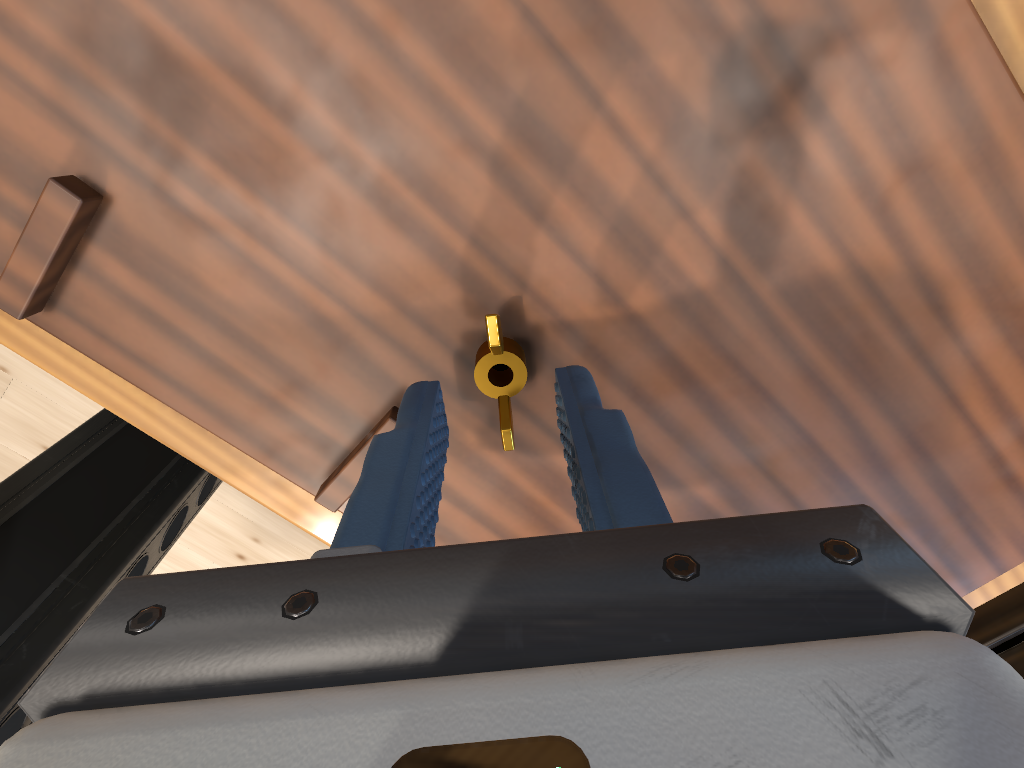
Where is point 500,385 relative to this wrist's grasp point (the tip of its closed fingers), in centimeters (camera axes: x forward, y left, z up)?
(1.6, 0.0, 0.5)

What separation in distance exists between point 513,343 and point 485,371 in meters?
0.01

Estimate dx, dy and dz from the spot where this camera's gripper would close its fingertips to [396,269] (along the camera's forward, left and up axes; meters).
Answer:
(0.010, 0.035, 0.044)

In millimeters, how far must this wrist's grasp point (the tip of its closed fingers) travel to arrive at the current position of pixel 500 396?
17

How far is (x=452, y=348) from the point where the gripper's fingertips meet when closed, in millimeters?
34

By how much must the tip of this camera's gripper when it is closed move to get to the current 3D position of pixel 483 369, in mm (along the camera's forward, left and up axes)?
(12, 6, 10)

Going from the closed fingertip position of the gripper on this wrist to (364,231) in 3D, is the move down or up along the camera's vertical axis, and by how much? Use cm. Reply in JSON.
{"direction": "up", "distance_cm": 5.4}

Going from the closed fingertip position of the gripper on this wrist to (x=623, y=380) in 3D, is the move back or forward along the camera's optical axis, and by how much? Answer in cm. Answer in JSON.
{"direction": "forward", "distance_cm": 3.0}

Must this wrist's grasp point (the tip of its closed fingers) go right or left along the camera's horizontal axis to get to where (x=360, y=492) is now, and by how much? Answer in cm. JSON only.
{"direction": "left", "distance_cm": 2.9}

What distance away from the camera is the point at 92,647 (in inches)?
2.61

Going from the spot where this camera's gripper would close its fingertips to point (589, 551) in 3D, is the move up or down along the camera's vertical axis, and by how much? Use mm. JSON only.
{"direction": "down", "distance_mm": 18}

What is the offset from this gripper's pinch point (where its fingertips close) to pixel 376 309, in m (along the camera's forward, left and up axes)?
(0.016, 0.043, 0.031)

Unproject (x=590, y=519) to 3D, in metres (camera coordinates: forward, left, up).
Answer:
(0.099, -0.015, -0.026)

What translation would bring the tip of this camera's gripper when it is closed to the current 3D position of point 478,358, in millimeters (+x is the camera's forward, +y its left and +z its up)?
(14, 8, 14)

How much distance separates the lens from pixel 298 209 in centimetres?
16.4

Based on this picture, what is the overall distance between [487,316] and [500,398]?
3.4 cm

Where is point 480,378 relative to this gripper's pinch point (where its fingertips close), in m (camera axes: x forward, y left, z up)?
(0.014, 0.007, 0.007)

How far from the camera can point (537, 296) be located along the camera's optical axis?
17.9 cm

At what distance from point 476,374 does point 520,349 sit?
0.061ft

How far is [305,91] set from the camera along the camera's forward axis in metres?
0.15
